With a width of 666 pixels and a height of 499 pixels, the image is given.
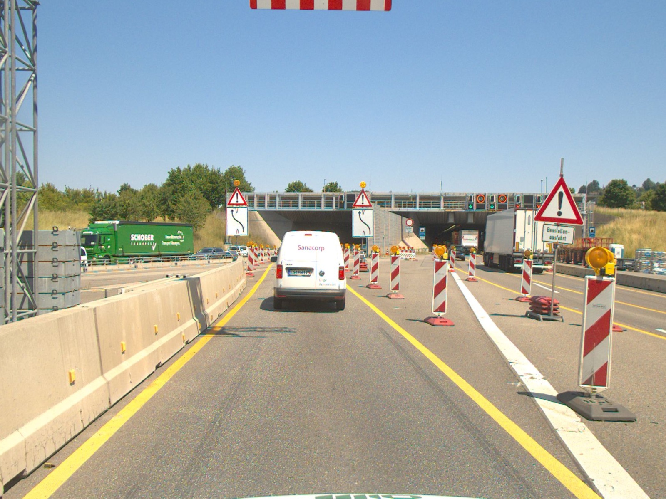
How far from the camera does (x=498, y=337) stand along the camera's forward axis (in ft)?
37.9

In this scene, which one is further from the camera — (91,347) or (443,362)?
(443,362)

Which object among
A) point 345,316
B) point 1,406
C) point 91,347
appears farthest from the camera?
point 345,316

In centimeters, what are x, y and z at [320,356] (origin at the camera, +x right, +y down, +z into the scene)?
(-17, 141, 931)

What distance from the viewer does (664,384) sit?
7897mm

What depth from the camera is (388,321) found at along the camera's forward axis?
543 inches

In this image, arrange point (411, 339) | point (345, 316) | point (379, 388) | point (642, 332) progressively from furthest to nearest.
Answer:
1. point (345, 316)
2. point (642, 332)
3. point (411, 339)
4. point (379, 388)

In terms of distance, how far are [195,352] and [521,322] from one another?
25.0 feet

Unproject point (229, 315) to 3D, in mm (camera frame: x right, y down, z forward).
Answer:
(-2221, 1352, 14382)

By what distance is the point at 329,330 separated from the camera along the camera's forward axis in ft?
39.9

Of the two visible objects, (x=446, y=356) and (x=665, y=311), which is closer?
(x=446, y=356)

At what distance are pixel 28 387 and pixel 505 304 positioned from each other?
16.0 meters

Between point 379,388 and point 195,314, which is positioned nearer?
point 379,388

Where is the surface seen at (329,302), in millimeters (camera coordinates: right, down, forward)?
(-96, 1218, 16183)

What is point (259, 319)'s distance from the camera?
13747 mm

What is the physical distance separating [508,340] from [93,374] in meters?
7.40

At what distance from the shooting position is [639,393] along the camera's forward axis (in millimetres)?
7335

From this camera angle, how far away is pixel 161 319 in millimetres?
8602

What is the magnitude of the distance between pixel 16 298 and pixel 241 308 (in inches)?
241

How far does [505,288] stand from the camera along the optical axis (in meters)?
26.2

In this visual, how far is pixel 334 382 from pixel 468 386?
5.20 ft

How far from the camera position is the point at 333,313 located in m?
15.0

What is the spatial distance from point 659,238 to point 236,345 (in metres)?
74.4
